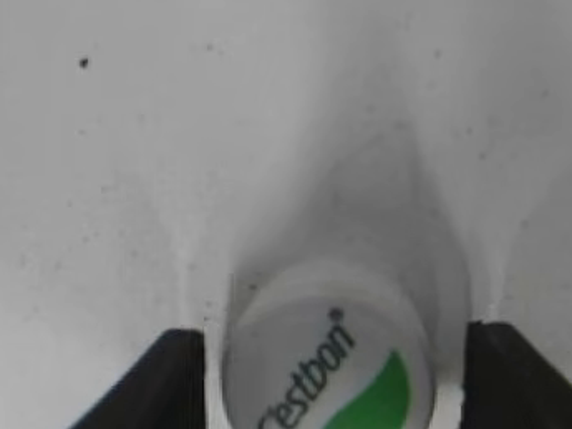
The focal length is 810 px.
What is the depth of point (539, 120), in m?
0.110
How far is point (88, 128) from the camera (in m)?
0.115
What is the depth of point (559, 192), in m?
0.113
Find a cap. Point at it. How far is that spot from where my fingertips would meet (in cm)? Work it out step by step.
Where the fingertips would meet: at (336, 386), depth: about 12.1 cm
Cap: at (329, 386), depth: about 11.1 cm
Forward = object depth - fingertip depth = 11.1 - 12.1 = -1.0 cm
Right of the fingertips: about -0.1 cm
Down from the fingertips: about -0.2 cm
Distance = sqrt(forward^2 + right^2 + down^2) = sqrt((-1.0)^2 + (-0.1)^2 + (-0.2)^2) = 1.0 cm
